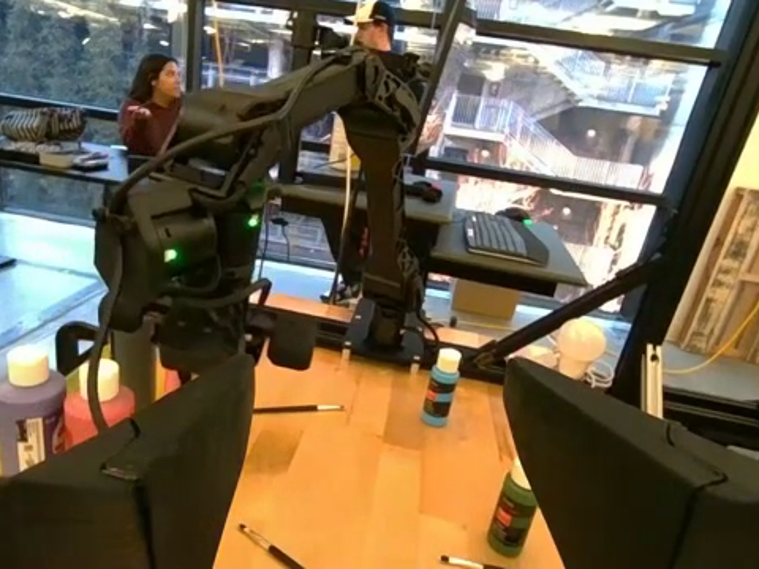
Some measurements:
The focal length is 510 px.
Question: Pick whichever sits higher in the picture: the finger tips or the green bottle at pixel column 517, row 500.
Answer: the finger tips

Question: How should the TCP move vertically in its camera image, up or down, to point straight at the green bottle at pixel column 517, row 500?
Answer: down

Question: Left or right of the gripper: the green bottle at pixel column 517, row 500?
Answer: right

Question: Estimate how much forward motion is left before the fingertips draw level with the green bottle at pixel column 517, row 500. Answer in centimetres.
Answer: 26.7

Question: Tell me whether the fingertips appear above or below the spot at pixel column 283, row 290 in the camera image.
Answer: below

